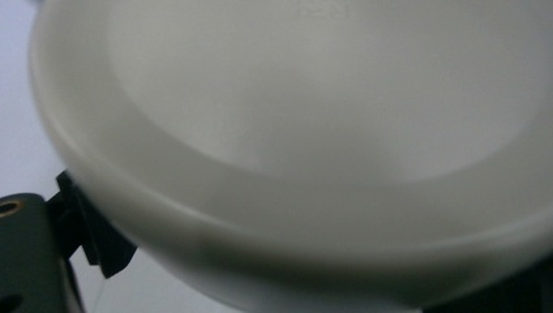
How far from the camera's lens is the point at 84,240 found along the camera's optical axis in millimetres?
74

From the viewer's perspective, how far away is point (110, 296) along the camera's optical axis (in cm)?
17.2

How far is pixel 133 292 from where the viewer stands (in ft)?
0.572

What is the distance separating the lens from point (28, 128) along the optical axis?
0.230 metres

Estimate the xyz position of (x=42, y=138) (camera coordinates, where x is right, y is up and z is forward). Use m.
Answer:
(-0.189, 0.014, 0.226)

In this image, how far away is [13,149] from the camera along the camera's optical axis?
21.9 centimetres

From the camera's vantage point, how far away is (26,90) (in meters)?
0.251

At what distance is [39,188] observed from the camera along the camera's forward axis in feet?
0.671

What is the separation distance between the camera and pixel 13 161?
214mm

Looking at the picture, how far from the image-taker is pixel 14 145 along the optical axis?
0.726 feet
